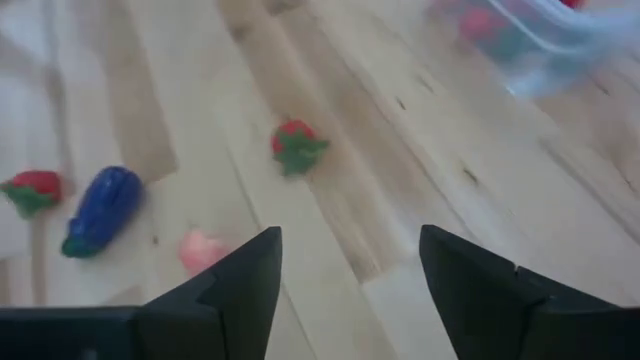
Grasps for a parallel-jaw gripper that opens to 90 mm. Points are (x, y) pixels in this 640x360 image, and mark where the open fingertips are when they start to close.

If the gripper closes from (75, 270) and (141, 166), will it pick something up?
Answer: Yes

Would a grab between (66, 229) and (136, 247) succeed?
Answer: Yes

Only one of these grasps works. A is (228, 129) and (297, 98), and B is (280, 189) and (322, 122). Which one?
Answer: B

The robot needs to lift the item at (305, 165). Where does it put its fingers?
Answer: [[266, 169], [341, 136]]

